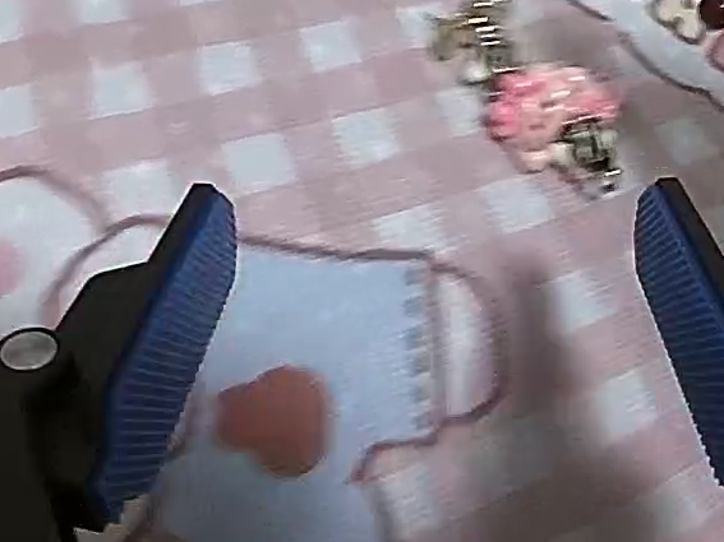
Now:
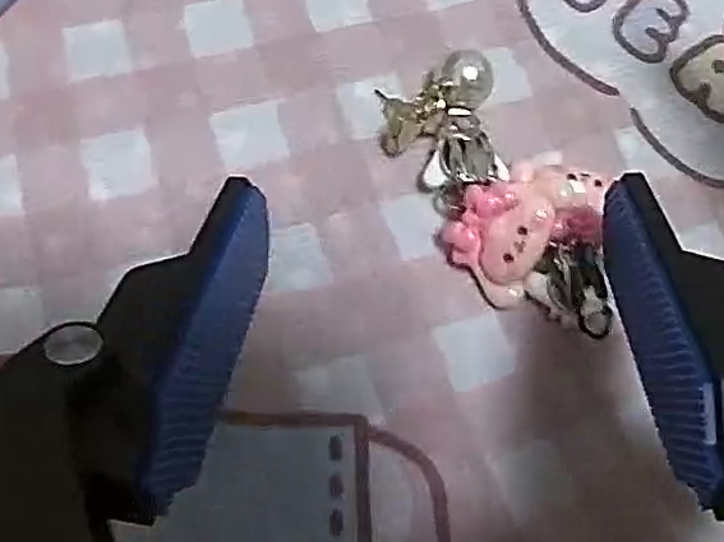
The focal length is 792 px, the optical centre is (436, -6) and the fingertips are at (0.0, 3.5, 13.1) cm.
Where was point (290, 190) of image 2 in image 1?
[364, 85]
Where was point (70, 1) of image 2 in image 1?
out of view
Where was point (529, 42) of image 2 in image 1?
out of view
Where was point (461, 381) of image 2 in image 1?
[506, 225]
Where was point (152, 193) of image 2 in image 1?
[259, 88]
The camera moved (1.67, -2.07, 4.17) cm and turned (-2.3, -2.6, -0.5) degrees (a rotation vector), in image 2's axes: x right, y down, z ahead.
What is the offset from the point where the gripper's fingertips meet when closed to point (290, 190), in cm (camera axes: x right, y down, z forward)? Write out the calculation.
In image 1: (364, 85)
Lens distortion: small
Corrected for the turn = (364, 85) rotated by (2.3, 2.6, 0.5) degrees = (400, 52)
Parallax in y = 52 - 190 = -138 px
Pixels from centre = 52 - (-6) = 58 px
Depth = (focal length * move down - pixels from centre * move ahead) / parallax = (792 * (-2.07) - 58 * 4.17) / (-138) = (-1639.44 - 241.86) / (-138) = -1881.3 / (-138) = 13.6 cm
Right of the camera: about -2.6 cm
Down from the camera: about 3.5 cm
Offset = (right, down, depth) - fingertips = (-2.6, 3.5, 13.6) - (0.0, 3.5, 13.1) = (-2.6, 0.0, 0.5) cm
Between the fingers? maybe
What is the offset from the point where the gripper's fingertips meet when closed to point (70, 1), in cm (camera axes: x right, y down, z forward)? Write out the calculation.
In image 1: out of view, so can't triangulate
Depth: about 14.1 cm
Right of the camera: about -7.1 cm
Down from the camera: about 0.1 cm
Offset = (right, down, depth) - fingertips = (-7.1, 0.1, 14.1) - (0.0, 3.5, 13.1) = (-7.1, -3.4, 1.0) cm
Between the fingers? no
